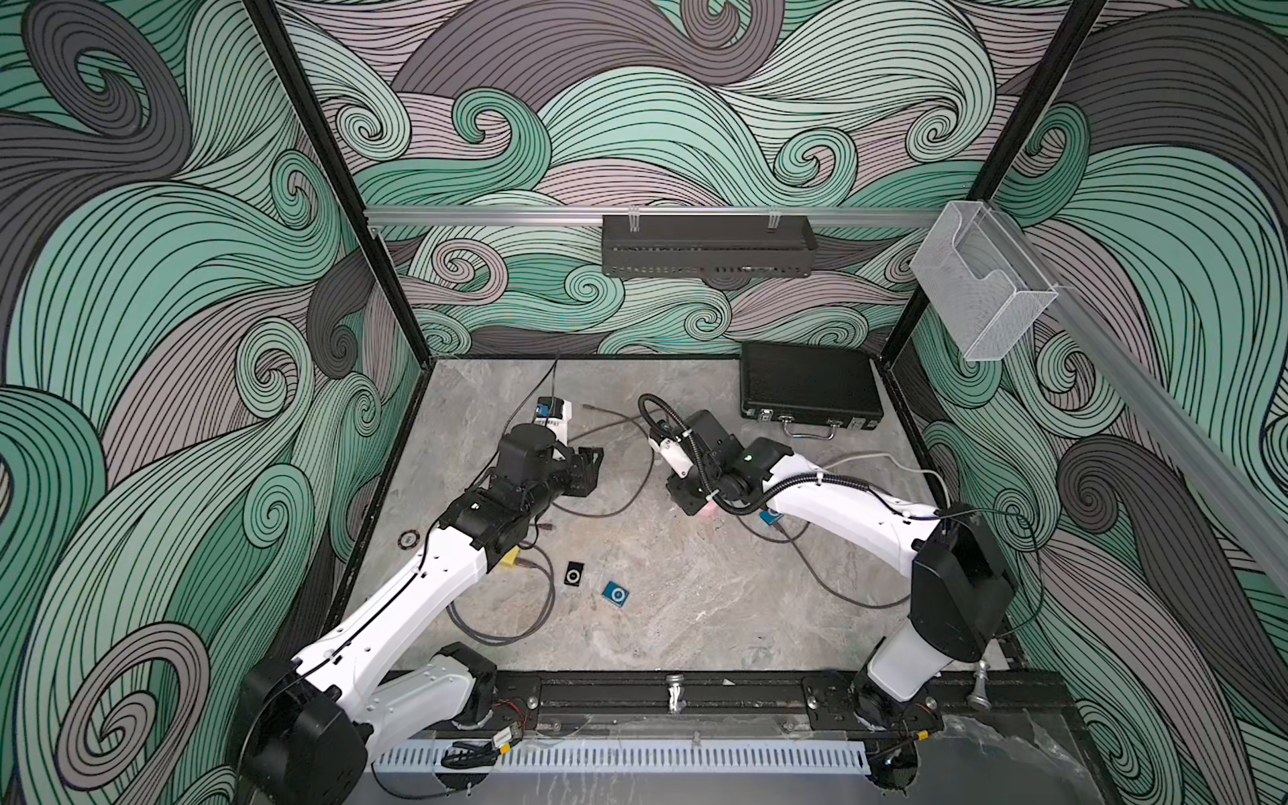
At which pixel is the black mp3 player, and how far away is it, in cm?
(575, 569), 87.7 cm
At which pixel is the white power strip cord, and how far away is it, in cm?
(915, 471), 102.6 cm
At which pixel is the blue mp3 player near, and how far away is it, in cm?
(618, 595), 84.9 cm
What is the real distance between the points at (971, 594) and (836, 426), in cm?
64.7
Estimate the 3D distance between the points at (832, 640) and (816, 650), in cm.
3.1
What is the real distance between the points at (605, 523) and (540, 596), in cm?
17.4
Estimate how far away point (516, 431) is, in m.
0.61
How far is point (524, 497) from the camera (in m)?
0.59
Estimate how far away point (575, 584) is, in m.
0.86
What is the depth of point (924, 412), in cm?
113.4
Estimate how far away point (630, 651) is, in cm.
80.2
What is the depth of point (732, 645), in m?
0.81
